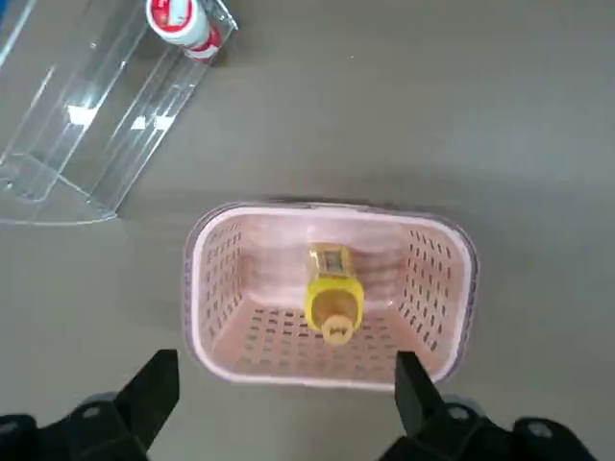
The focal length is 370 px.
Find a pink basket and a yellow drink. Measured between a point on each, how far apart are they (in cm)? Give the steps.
Pink basket: at (437, 279), depth ≈ 43.9 cm
Yellow drink: at (333, 293), depth ≈ 37.4 cm
Offset across the image ≈ 12.7 cm
Depth offset = 43.9 - 37.4 = 6.5 cm
Distance = √(offset across the image² + depth offset²) = √(12.7² + 6.5²) = 14.3 cm
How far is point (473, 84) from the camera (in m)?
0.503
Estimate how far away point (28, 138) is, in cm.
50.9
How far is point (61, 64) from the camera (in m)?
0.490
